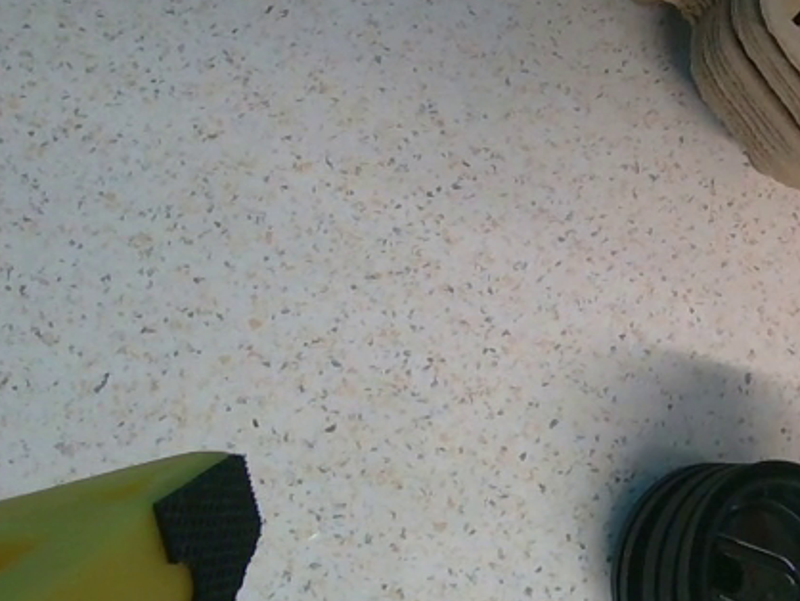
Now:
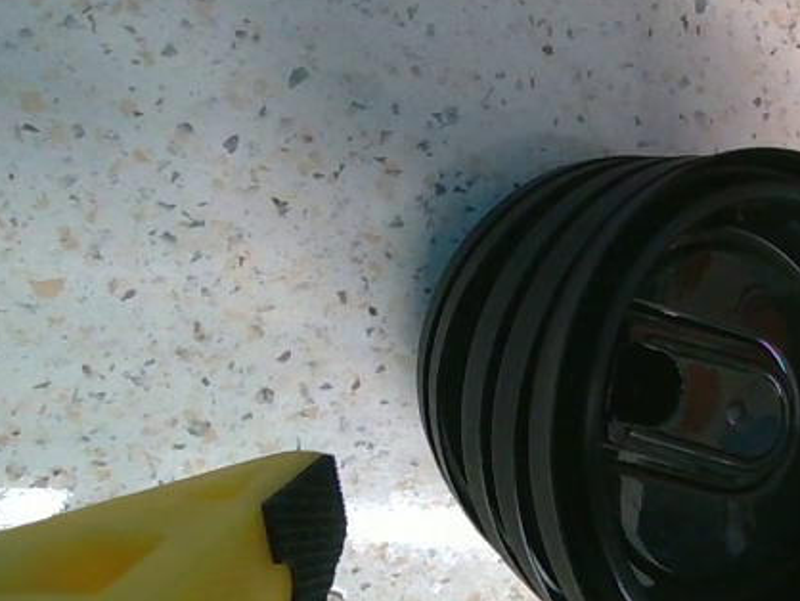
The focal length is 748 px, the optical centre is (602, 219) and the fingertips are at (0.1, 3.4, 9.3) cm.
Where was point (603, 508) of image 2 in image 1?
out of view
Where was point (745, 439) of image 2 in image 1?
out of view
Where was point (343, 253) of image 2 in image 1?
[570, 513]
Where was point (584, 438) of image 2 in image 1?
[699, 592]
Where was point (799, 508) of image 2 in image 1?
out of view
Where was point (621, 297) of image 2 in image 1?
[712, 530]
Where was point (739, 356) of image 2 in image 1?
[773, 566]
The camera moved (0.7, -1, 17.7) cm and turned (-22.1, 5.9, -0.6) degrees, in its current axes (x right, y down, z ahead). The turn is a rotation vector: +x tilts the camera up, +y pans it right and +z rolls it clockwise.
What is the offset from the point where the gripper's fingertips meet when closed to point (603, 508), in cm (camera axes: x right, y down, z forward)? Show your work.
Same point in image 1: out of view, so can't triangulate
Depth ≈ 11.1 cm
Right of the camera = (x − centre x) × depth ÷ focal length = (603 − 602) × 11.1 ÷ 748 = 0.0 cm
Down from the camera = (y − centre y) × depth ÷ focal length = (508 − 219) × 11.1 ÷ 748 = 4.3 cm
Offset = (right, down, depth) − fingertips = (0.0, 4.3, 11.1) − (0.1, 3.4, 9.3) = (-0.1, 0.9, 1.8) cm
Between the fingers? maybe
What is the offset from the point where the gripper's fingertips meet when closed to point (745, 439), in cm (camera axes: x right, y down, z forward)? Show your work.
Same point in image 1: out of view, so can't triangulate
Depth ≈ 14.0 cm
Right of the camera = (x − centre x) × depth ÷ focal length = (745 − 602) × 14.0 ÷ 748 = 2.7 cm
Down from the camera = (y − centre y) × depth ÷ focal length = (439 − 219) × 14.0 ÷ 748 = 4.1 cm
Offset = (right, down, depth) − fingertips = (2.7, 4.1, 14.0) − (0.1, 3.4, 9.3) = (2.6, 0.7, 4.7) cm
Between the fingers? no
